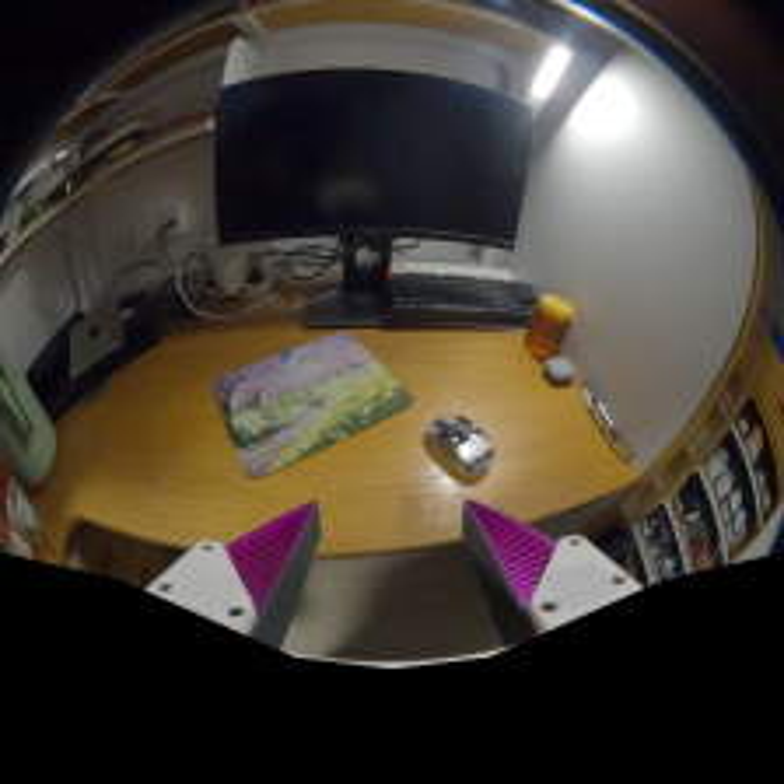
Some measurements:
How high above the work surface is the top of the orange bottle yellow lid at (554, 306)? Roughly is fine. 12 centimetres
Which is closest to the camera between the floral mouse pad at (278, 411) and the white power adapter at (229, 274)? the floral mouse pad
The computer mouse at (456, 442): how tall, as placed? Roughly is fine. 3 centimetres
